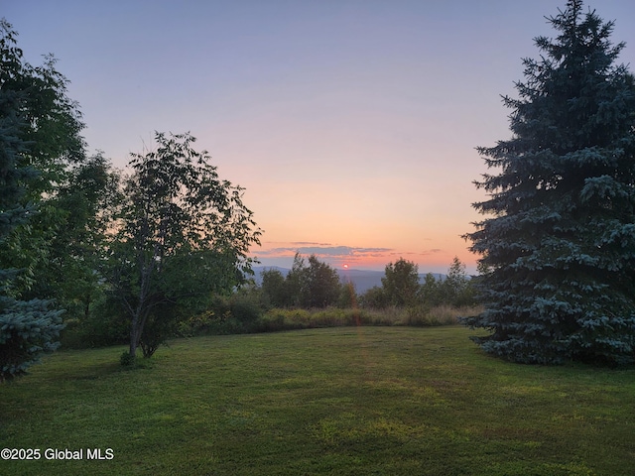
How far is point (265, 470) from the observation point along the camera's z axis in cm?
363

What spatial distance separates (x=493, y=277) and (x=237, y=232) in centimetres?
717

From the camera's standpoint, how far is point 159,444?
4281 mm

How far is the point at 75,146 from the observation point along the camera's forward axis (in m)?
15.0

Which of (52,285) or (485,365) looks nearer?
(485,365)

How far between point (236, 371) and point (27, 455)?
4.55m

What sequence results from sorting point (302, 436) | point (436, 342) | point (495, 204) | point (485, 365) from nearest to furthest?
point (302, 436)
point (485, 365)
point (495, 204)
point (436, 342)

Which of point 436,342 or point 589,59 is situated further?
point 436,342

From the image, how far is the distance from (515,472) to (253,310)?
17.2 meters

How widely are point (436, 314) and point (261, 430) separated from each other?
16.4 m

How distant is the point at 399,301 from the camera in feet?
89.7

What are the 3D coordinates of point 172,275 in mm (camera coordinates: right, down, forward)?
(-3479, 891, 8789)

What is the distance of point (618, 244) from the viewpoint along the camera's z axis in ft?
29.0

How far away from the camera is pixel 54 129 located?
26.2 ft

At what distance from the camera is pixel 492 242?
9805 mm

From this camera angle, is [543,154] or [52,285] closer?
[543,154]

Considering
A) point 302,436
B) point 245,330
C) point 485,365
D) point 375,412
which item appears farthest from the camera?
point 245,330

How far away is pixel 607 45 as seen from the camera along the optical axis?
9570 mm

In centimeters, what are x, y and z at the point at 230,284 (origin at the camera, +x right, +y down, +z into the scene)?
(-218, 116, 923)

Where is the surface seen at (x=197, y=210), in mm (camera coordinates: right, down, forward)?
(-3058, -698, 9391)

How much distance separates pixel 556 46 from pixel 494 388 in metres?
9.24

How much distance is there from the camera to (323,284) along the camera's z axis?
33.8 m

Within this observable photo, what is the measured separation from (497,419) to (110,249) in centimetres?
876
